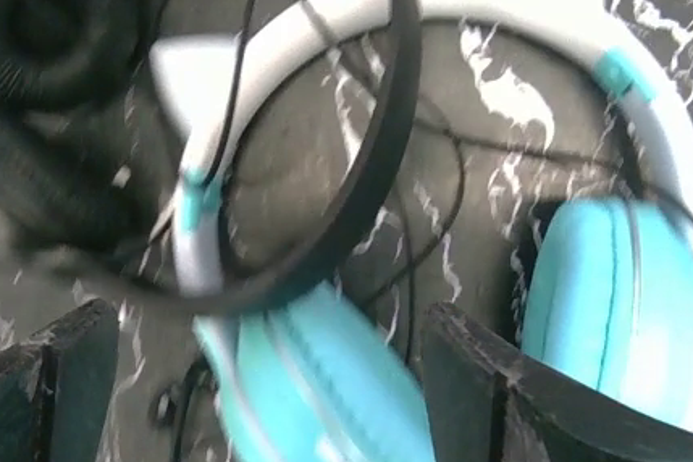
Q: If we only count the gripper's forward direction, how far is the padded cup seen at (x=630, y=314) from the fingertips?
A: 24 mm
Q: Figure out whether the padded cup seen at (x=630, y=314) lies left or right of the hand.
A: right
